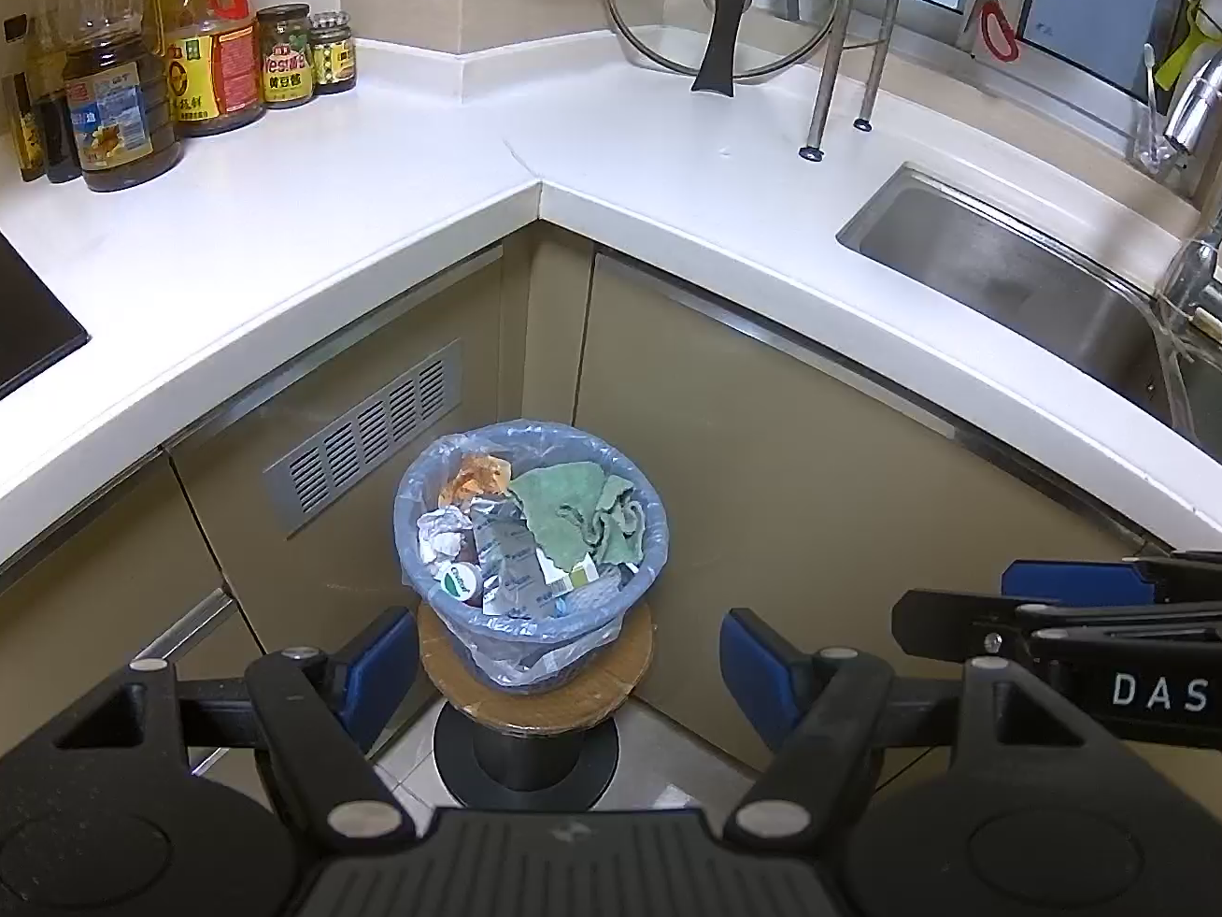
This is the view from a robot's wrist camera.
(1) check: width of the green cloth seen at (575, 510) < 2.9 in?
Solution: no
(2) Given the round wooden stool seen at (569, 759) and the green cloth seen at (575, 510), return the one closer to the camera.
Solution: I'd say the green cloth.
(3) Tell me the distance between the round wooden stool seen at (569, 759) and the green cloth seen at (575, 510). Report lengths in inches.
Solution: I get 20.8 in.
